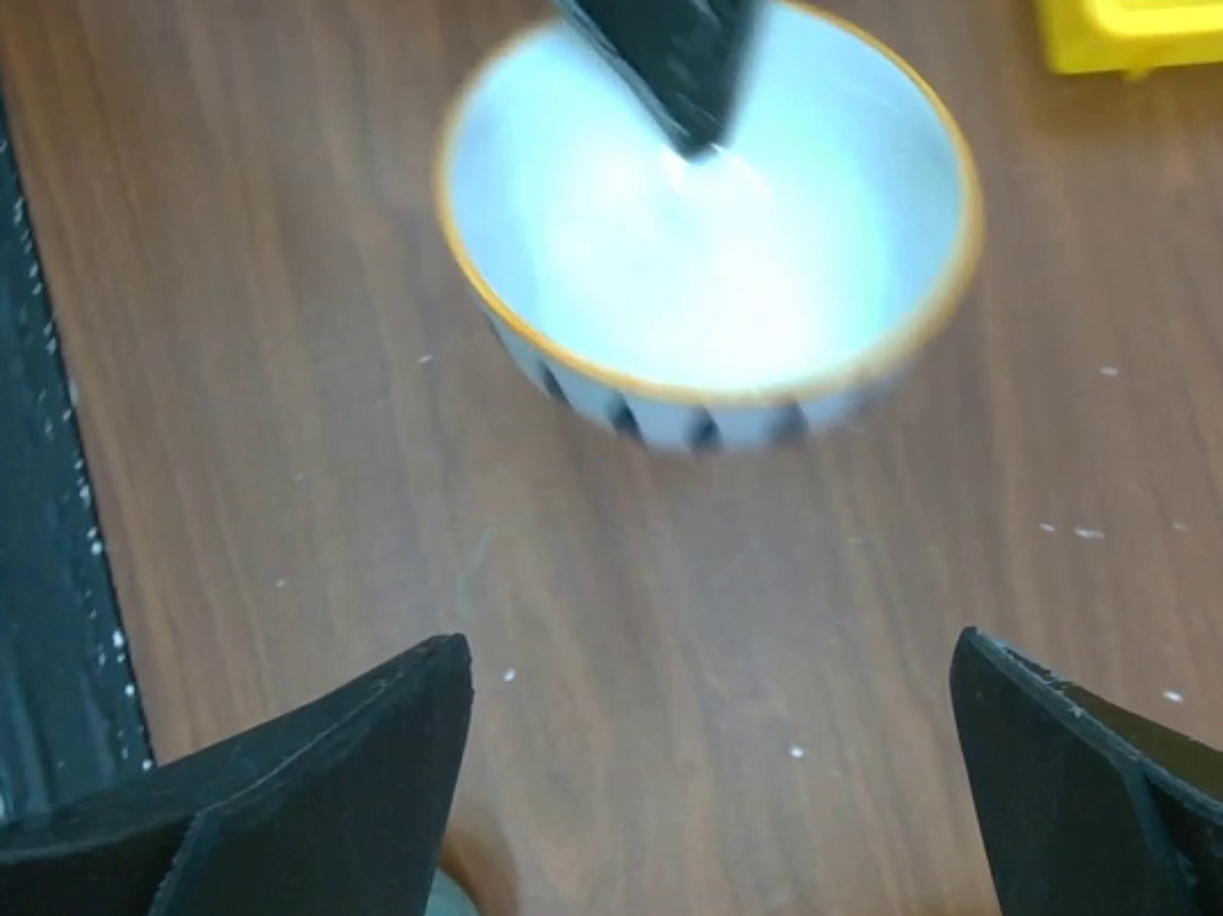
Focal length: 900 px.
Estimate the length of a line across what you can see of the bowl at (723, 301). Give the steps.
Physical size ≈ 11.2 cm
Edge pixels: (456, 255), (979, 200)
Size in pixels = √((979 − 456)² + (255 − 200)²) = 526 px
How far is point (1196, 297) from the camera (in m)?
0.457
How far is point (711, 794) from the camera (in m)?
0.425
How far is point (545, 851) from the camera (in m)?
0.416
